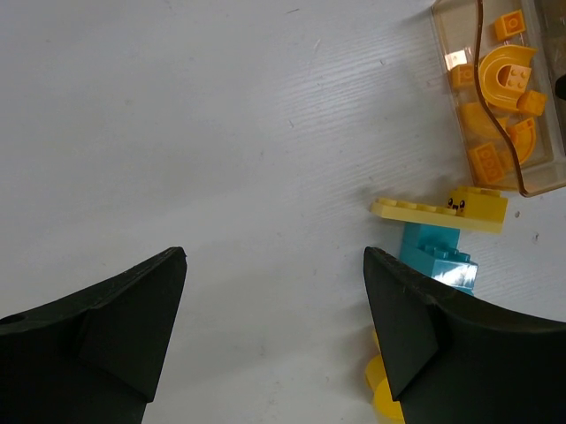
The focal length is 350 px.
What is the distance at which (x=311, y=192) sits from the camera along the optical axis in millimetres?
289

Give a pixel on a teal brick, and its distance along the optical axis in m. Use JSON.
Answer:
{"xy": [435, 259], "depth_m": 0.236}

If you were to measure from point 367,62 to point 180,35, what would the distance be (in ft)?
0.49

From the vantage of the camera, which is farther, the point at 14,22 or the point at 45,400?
the point at 14,22

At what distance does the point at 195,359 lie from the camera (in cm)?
30.5

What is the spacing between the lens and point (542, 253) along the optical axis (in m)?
0.30

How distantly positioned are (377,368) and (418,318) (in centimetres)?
22.0

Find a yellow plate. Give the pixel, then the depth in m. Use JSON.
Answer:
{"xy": [439, 210], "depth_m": 0.271}

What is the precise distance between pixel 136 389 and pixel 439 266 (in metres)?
0.20

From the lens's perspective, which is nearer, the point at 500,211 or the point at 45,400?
the point at 45,400

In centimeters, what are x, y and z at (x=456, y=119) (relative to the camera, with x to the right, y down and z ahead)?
(14.2, -8.0, 28.4)

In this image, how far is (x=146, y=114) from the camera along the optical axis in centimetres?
27.9

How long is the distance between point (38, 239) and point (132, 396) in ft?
0.84

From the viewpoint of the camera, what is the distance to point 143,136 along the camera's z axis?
11.08 inches

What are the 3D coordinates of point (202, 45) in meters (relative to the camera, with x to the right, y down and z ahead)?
(-0.067, -0.137, 0.274)

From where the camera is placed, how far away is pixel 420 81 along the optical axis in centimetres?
28.0

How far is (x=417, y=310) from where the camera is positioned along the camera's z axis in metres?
0.09

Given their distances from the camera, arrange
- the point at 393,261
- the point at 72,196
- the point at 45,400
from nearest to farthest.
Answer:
the point at 45,400 → the point at 393,261 → the point at 72,196

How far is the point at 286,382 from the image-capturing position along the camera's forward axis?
31.0 centimetres
